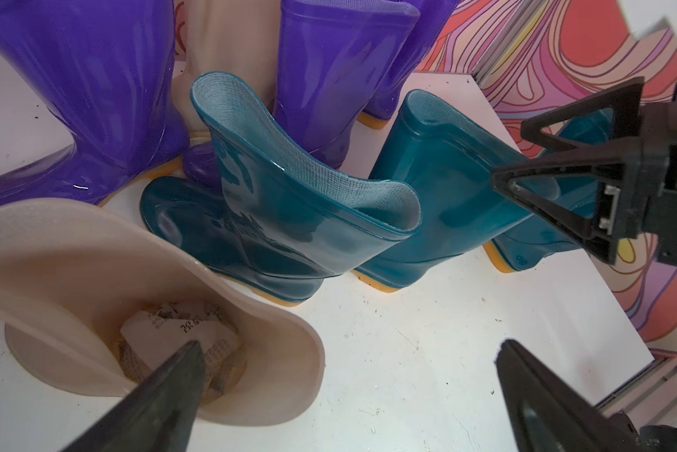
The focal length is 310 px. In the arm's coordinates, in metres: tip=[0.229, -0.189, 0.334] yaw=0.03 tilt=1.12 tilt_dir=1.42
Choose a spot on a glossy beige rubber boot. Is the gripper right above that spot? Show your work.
Glossy beige rubber boot: at (58, 267)
Spot straight below the gripper: (300, 381)
Offset right in the image ≈ -0.131 m
Offset up in the image ≈ 0.050 m
Image right, in the arm's axes = (cos(yaw), sin(yaw)) = (cos(0.03), sin(0.03)) = (1.000, 0.030)
Image up, in the arm's axes = (-sin(yaw), cos(yaw)) = (-0.030, 1.000)
Move = offset right × image right + offset up × image up = -0.131 × (1.000, 0.030) + 0.050 × (-0.030, 1.000) = (-0.133, 0.046) m
Goal = tip + move = (0.229, -0.189) + (-0.133, 0.046) = (0.096, -0.143) m
Distance to move = √((-0.133)² + 0.046²) = 0.141 m
Lined up (within 0.02 m)? 0.141 ≥ 0.02, so no
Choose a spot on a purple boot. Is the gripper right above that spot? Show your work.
Purple boot: at (344, 33)
Spot straight below the gripper: (300, 381)
Offset right in the image ≈ 0.019 m
Offset up in the image ≈ 0.290 m
Image right, in the arm's axes = (cos(yaw), sin(yaw)) = (cos(0.03), sin(0.03)) = (1.000, 0.030)
Image up, in the arm's axes = (-sin(yaw), cos(yaw)) = (-0.030, 1.000)
Move = offset right × image right + offset up × image up = 0.019 × (1.000, 0.030) + 0.290 × (-0.030, 1.000) = (0.010, 0.291) m
Goal = tip + move = (0.229, -0.189) + (0.010, 0.291) = (0.239, 0.102) m
Distance to move = √(0.010² + 0.291²) = 0.291 m
Lined up (within 0.02 m)? 0.291 ≥ 0.02, so no
